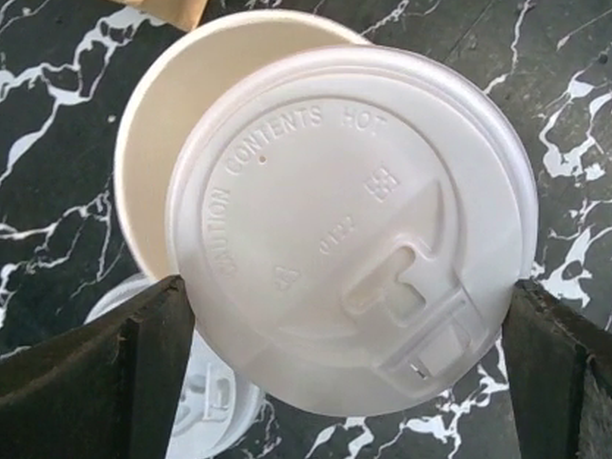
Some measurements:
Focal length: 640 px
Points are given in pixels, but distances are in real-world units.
The segment joining the point at (605, 53) and the point at (9, 201) has a length of 10.8in.
Measured from the camera, the point at (125, 9) is 11.3in away.
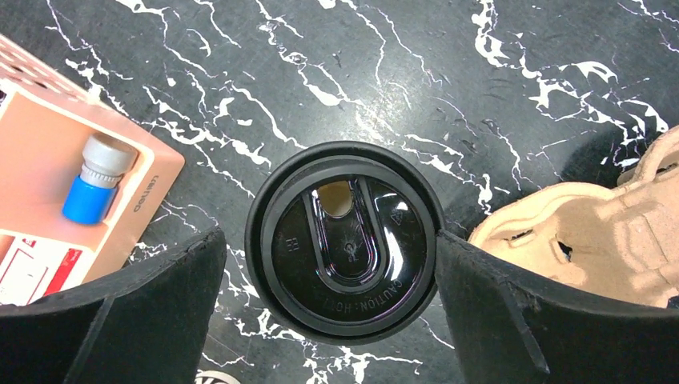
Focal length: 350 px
The segment joining the point at (554, 129) and the point at (172, 188) has a length of 11.5in.
Measured from the camera, the point at (544, 172) is 9.9in away.
